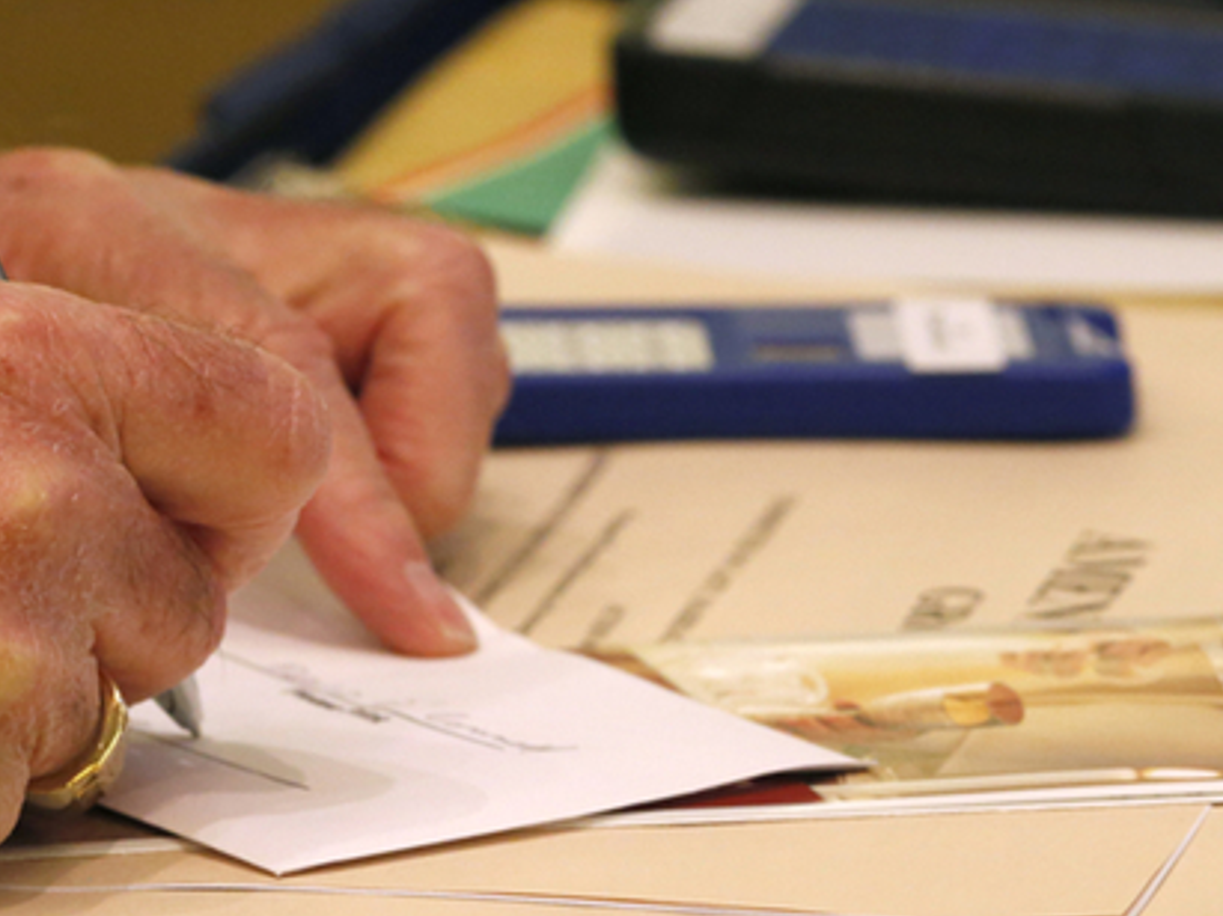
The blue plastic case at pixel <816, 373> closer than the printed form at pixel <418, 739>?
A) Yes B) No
B
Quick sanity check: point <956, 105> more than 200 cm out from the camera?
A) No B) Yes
A
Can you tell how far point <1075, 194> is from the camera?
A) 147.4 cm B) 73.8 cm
B
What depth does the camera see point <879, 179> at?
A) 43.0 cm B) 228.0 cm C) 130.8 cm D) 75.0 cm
D
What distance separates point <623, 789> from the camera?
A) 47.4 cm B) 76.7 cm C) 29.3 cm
A
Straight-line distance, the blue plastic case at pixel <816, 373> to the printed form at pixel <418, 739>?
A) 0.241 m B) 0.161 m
B
